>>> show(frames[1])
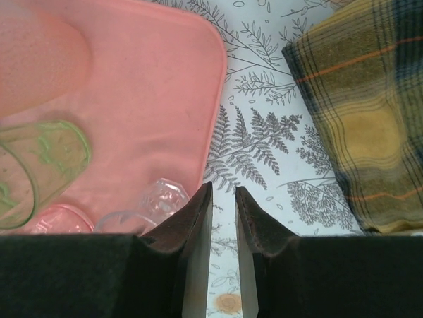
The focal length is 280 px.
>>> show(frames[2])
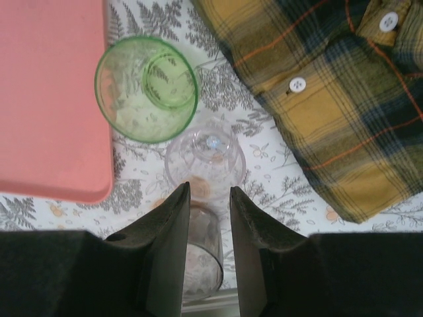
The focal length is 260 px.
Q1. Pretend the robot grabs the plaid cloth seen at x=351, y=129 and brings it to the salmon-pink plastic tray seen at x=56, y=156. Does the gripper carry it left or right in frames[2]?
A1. left

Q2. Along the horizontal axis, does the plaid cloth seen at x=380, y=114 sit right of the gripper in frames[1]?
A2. yep

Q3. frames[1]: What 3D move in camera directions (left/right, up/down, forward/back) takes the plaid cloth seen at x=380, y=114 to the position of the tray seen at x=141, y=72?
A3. left 168 millimetres, up 42 millimetres and forward 49 millimetres

